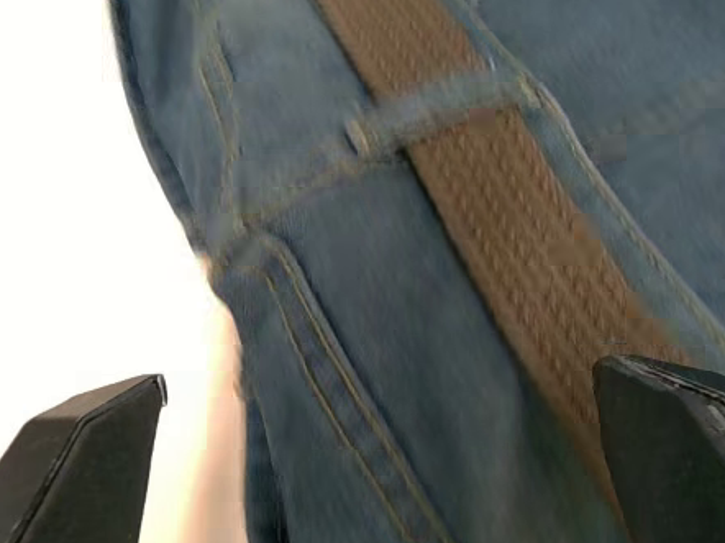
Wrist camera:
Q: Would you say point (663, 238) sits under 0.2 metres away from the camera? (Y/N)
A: Y
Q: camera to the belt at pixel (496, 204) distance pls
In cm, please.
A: Looks like 12.6 centimetres.
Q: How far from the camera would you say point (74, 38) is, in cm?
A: About 23.6 centimetres from the camera.
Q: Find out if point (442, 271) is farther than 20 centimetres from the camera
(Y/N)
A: N
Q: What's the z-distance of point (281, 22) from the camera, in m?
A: Depth: 0.175 metres.
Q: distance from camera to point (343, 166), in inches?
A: Close to 5.3 inches.
